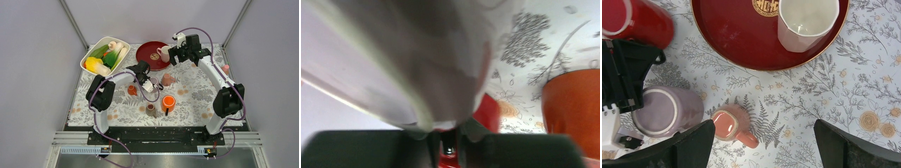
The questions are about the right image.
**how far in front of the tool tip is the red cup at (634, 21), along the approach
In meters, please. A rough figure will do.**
approx. 0.17 meters

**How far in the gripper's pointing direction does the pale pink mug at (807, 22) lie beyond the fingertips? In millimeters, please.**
approx. 237 millimeters

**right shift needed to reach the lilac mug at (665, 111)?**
no

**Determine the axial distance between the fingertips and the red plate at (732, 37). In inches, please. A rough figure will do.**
approx. 10 inches

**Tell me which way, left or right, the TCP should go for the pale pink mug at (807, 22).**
right

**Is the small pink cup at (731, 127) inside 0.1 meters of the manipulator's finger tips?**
no

